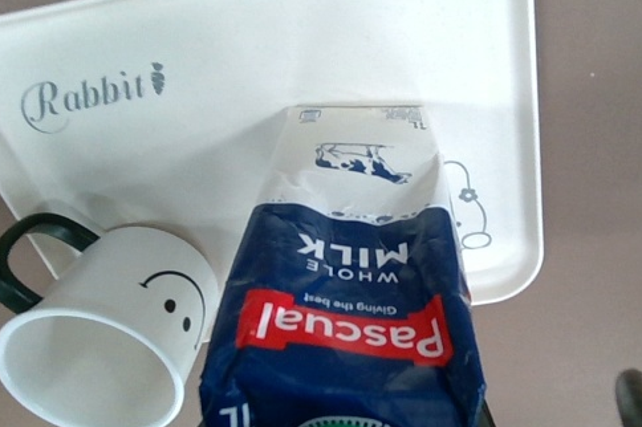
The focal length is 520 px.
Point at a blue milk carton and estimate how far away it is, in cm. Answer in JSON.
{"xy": [342, 390], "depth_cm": 10.5}
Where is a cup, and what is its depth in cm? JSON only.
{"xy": [97, 353], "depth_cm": 30.3}
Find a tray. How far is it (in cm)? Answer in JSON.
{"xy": [118, 108], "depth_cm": 27.9}
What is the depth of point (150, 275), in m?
0.279
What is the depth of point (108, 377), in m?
0.299
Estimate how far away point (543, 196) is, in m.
0.308
